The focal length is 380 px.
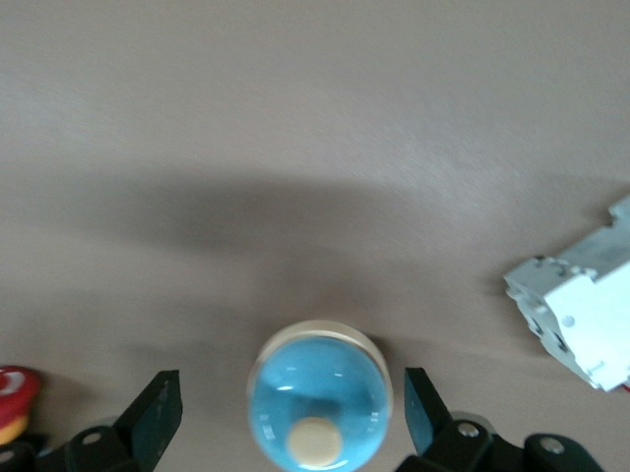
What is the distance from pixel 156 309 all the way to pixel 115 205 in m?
0.05

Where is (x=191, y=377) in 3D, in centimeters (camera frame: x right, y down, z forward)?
(-6.0, 6.7, 18.1)

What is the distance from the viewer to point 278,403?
148mm

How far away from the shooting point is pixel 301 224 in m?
0.17

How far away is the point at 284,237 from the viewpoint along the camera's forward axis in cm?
16.9

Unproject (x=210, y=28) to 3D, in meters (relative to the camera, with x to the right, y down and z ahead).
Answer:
(-0.045, -0.089, 0.160)

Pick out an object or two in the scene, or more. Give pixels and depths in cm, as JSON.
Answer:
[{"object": "bell", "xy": [318, 398], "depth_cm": 14.5}]

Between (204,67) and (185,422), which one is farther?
(185,422)

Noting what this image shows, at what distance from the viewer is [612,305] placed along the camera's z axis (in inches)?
5.12

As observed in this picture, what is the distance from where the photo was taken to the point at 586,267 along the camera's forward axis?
0.14m

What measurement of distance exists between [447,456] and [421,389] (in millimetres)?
37

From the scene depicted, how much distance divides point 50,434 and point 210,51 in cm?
20.0

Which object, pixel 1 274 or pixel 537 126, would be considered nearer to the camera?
pixel 537 126

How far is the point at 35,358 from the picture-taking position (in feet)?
0.60

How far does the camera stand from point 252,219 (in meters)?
0.17

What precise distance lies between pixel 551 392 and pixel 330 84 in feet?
0.55

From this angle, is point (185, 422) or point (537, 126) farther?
point (185, 422)

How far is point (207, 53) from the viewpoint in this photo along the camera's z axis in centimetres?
16.1
